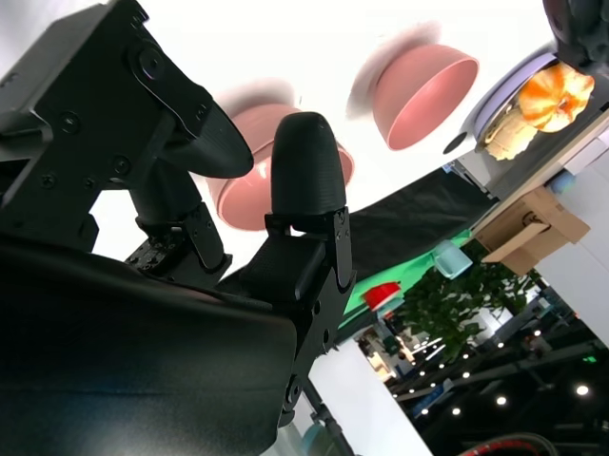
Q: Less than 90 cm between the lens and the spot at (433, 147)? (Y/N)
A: Y
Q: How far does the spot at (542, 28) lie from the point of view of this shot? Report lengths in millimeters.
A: The camera is 558 mm from the spot at (542, 28).
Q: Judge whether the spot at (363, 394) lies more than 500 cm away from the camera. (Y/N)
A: N
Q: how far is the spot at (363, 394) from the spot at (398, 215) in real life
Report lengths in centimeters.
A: Straight line: 164.4 cm.
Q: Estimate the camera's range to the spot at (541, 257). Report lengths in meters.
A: Maybe 1.947 m.
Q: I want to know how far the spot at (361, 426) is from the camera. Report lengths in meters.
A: It's roughly 2.210 m from the lens.
